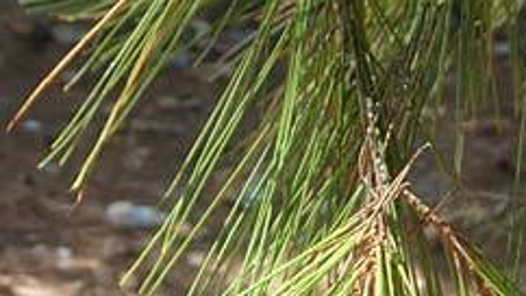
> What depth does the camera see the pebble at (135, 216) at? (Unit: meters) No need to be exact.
2.73
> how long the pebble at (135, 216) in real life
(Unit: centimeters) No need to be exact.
7
